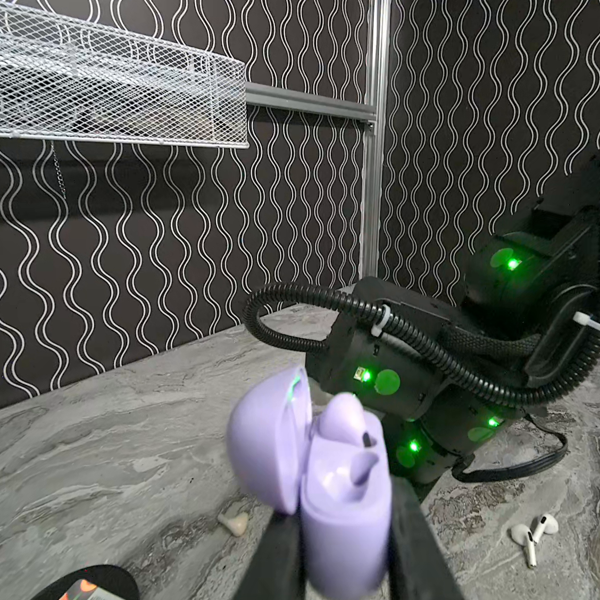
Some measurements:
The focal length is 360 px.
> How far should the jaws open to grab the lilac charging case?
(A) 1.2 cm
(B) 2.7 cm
B
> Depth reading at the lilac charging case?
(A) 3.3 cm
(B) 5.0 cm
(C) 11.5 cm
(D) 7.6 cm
D
